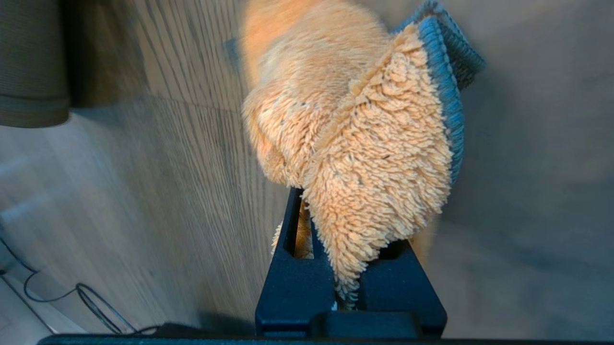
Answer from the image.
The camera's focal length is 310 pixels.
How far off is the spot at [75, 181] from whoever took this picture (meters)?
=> Approx. 0.472 m.
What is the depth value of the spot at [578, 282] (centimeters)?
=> Approx. 17.8 cm.
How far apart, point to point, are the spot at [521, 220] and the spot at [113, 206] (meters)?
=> Approx. 0.497 m.
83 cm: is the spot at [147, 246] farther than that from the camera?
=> No.
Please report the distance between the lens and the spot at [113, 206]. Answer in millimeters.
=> Approx. 452 mm.
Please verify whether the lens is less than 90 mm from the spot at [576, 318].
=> No.
